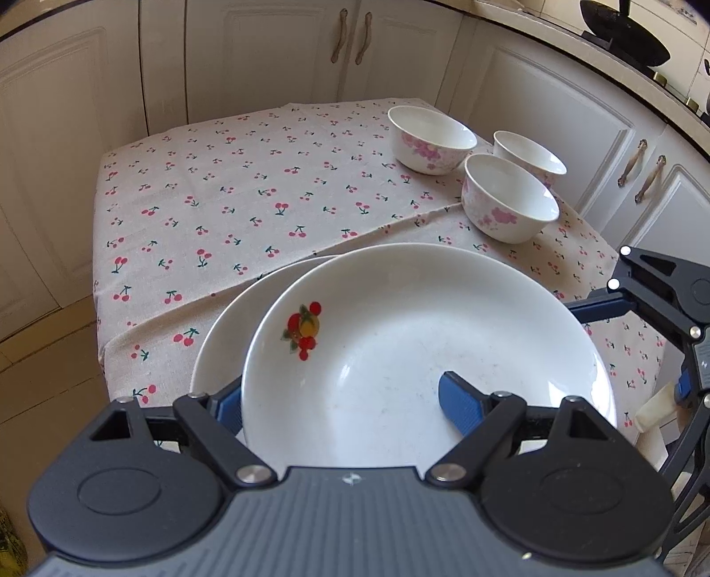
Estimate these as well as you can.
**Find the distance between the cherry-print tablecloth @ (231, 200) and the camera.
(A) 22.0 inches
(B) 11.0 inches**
(B)

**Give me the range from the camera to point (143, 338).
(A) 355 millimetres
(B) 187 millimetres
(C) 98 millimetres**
(B)

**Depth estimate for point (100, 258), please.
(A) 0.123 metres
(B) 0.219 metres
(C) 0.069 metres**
(B)

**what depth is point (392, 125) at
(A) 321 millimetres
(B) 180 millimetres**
(A)

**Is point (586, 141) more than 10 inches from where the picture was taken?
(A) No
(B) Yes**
(B)

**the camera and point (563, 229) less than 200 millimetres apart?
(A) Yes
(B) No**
(B)

